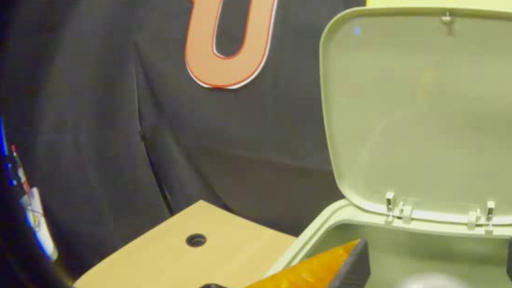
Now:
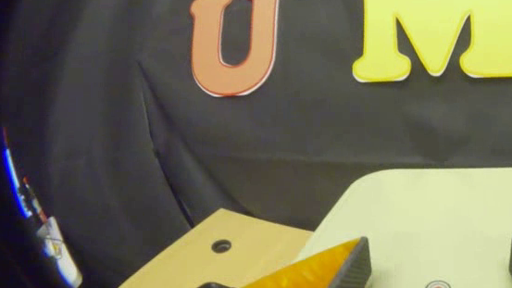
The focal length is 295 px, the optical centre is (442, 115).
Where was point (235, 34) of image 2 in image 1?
[231, 24]
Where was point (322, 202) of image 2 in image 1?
[305, 207]
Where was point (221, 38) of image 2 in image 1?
[217, 27]
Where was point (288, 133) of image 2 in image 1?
[274, 134]
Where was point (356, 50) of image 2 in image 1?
hidden
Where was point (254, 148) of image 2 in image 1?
[238, 145]
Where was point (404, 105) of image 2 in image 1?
hidden
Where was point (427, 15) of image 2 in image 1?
hidden
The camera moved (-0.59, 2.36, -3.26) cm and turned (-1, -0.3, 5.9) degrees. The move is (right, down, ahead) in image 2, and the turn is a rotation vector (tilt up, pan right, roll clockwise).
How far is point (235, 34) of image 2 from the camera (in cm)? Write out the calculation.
Same point in image 1: (231, 24)
Lens distortion: too large to triangulate
Depth by eye ≈ 50.2 cm
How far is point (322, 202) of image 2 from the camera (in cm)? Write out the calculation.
Same point in image 1: (305, 207)
Lens distortion: too large to triangulate
Depth by eye ≈ 57.3 cm
